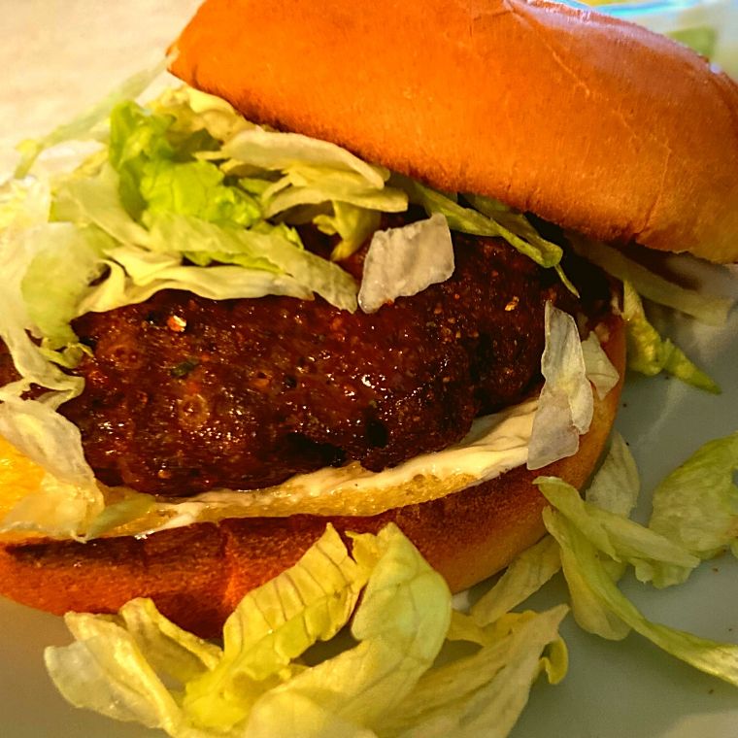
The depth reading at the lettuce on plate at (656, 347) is 10 inches.
